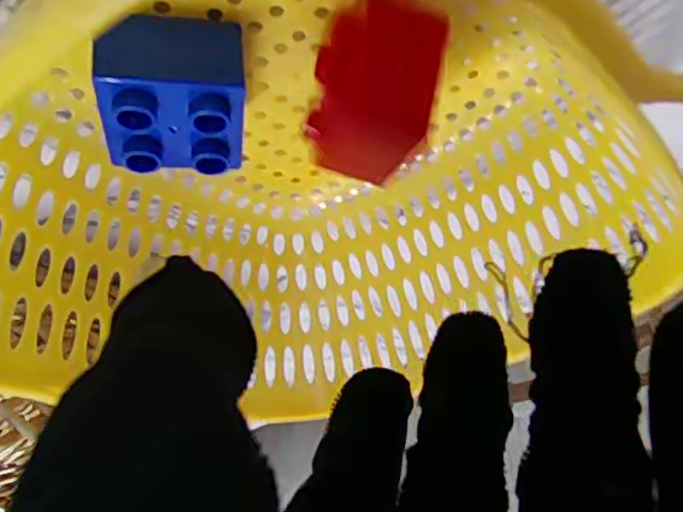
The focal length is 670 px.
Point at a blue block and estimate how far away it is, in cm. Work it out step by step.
Pixel: (167, 58)
Endpoints: (95, 91), (244, 97)
Span in pixels = √((244 − 95)² + (97 − 91)²) = 149 px
Actual span ≈ 3.0 cm
Depth = focal length × actual span ÷ span in pixels = 670 × 3.0 ÷ 149 = 13.5 cm
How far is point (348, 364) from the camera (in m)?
0.23
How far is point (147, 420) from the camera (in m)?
0.07
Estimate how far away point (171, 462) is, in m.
0.07
